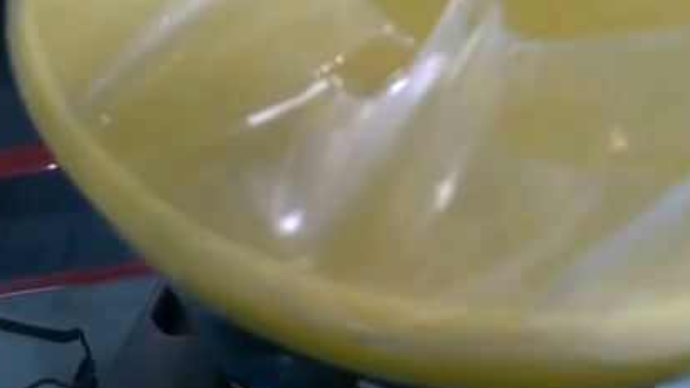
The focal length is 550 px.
[request] Quick sanity check: the spot at pixel [67, 285] more than 400 mm out from the camera?
[1] No [2] Yes
[reply] 2
[request] i need the depth for the spot at pixel [114, 248]
[1] 599 mm [2] 353 mm [3] 1016 mm
[reply] 3
[request] how far away is the spot at pixel [133, 281] from the camera in this shot
[1] 657 mm [2] 1113 mm
[reply] 2
[request] Let me know the depth of the spot at pixel [71, 363].
[1] 2047 mm [2] 3951 mm [3] 7625 mm [4] 1061 mm
[reply] 4
[request] The spot at pixel [101, 336] — depth?
[1] 1077 mm [2] 521 mm
[reply] 1
